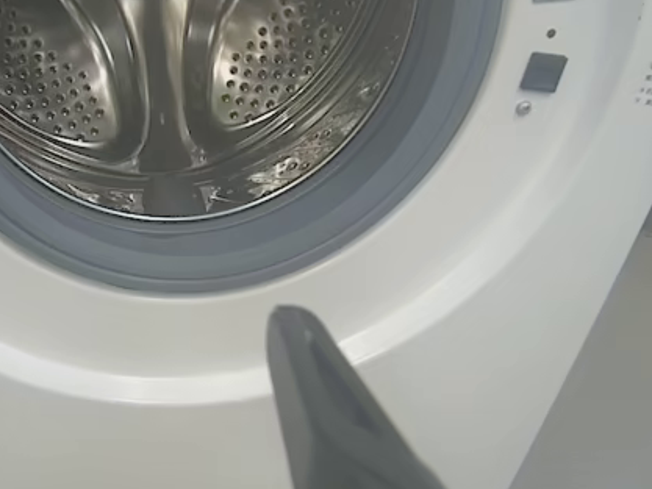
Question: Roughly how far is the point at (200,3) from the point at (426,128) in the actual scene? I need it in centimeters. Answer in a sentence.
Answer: The distance from the point at (200,3) to the point at (426,128) is 34.3cm.

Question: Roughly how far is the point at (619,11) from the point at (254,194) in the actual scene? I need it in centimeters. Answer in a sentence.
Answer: The distance from the point at (619,11) to the point at (254,194) is 22.9cm.

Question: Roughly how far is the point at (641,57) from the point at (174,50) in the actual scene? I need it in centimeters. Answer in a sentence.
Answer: The distance from the point at (641,57) to the point at (174,50) is 42.7cm.

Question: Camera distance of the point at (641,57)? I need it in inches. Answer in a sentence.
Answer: In this image, the depth of the point at (641,57) is roughly 18.5in.

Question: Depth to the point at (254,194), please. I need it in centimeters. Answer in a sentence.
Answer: The distance from the camera to the point at (254,194) is 51.3cm.

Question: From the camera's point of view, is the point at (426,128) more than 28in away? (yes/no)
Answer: No.

